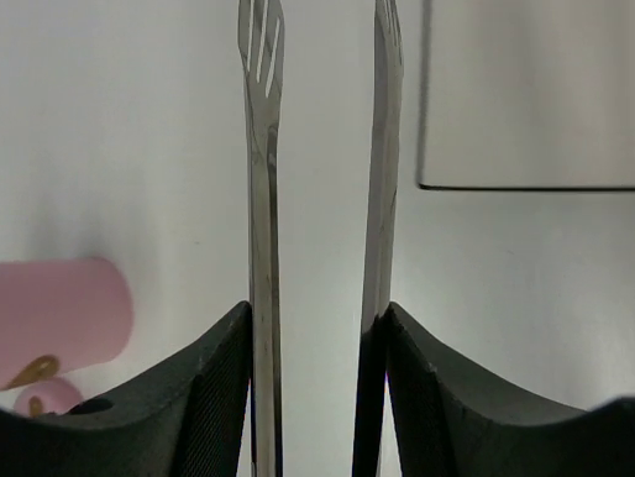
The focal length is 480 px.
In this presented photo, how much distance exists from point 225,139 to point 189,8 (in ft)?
0.41

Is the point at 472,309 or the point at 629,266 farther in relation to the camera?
the point at 472,309

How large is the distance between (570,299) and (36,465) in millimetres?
300

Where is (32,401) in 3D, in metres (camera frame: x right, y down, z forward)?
(-0.289, 0.165, 0.486)

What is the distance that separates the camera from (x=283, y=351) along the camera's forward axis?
0.38 m

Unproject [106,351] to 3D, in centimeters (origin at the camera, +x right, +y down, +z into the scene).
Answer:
(-19.5, 10.5, 44.6)

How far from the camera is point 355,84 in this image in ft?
1.14

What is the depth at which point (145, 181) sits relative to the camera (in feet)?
1.46

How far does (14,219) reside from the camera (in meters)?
0.54

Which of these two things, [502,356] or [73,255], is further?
[73,255]

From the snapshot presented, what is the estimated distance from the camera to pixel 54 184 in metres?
0.51

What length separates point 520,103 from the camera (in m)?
0.29

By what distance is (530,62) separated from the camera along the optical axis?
0.946 feet

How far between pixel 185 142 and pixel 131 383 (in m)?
0.36

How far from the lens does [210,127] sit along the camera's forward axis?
1.344ft

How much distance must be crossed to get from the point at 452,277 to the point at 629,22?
17.6 centimetres

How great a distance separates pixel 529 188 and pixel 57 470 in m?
0.30

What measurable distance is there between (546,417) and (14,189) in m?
0.60

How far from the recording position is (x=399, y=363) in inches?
4.55

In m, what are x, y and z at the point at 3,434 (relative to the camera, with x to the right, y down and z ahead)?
(-0.025, 0.016, 0.038)

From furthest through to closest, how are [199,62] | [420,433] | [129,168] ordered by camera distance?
[129,168] → [199,62] → [420,433]

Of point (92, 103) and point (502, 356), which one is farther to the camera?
point (92, 103)

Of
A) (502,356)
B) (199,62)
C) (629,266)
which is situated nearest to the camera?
(629,266)
